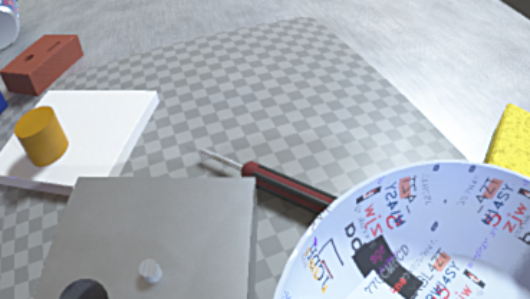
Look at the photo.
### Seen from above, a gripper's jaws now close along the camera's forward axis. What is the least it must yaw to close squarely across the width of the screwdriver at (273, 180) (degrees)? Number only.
31

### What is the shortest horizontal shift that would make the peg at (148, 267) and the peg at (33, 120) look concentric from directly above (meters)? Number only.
0.154

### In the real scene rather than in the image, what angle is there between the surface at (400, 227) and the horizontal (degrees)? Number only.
44

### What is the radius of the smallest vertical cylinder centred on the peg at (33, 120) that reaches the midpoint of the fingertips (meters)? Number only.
0.220

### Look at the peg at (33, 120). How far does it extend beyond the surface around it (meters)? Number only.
0.029

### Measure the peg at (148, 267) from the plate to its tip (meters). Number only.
0.006

